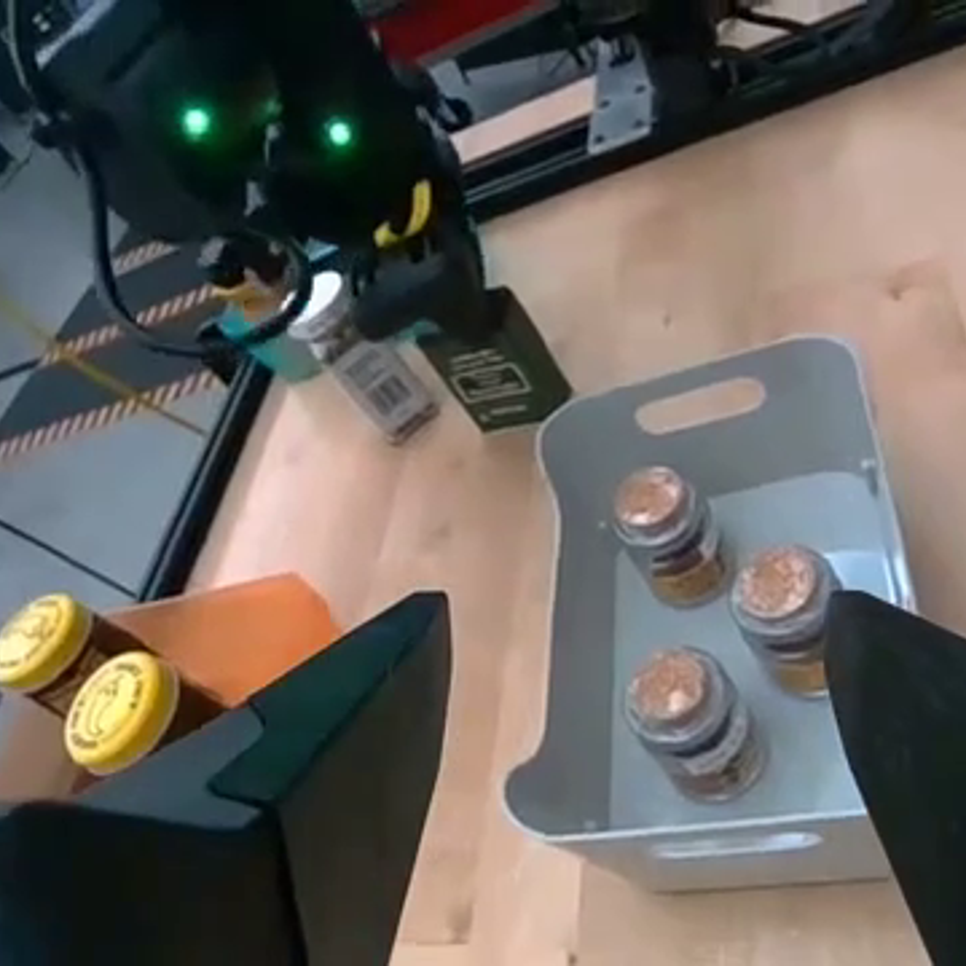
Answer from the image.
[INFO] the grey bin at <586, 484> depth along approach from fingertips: 282 millimetres
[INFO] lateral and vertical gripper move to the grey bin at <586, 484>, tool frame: right 5 millimetres, down 78 millimetres
